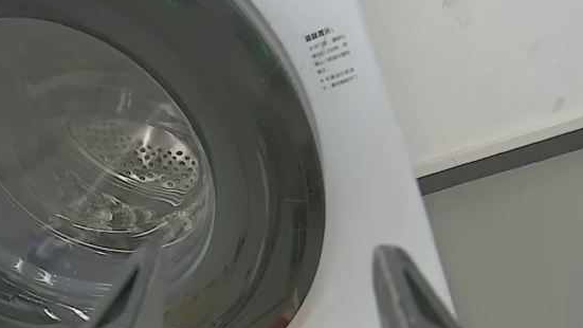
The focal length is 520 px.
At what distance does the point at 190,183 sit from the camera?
540 mm

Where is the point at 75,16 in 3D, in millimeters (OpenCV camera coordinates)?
(-160, -108, 393)

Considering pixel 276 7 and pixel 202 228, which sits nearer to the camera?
pixel 276 7

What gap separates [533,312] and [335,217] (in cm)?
44.5

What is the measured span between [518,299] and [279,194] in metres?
0.537

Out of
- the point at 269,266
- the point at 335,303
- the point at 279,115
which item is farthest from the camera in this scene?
the point at 335,303

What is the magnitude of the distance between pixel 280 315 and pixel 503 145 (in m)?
0.738

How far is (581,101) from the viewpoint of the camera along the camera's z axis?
3.353 ft

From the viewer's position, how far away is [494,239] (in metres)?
0.924

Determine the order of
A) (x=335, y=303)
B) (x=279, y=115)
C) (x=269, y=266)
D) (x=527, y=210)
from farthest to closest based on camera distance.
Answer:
(x=527, y=210) → (x=335, y=303) → (x=269, y=266) → (x=279, y=115)

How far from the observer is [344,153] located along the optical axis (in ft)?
1.497

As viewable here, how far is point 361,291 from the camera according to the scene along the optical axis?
52.1cm

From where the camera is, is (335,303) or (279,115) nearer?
(279,115)

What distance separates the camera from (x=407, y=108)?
1.041 m

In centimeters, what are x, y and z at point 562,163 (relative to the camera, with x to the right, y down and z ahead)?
(52.1, 0.1, 104.8)

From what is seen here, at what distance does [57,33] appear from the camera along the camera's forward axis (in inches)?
17.77

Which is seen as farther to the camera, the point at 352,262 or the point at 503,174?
the point at 503,174

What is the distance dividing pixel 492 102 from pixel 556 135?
140 millimetres

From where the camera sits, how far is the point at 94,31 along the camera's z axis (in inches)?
15.66

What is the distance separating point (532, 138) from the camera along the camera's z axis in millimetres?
1042

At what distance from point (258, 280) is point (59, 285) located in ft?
0.853

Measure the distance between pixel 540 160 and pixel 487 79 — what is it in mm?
205

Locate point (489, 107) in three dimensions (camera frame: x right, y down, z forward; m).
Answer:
(0.372, -0.104, 1.037)
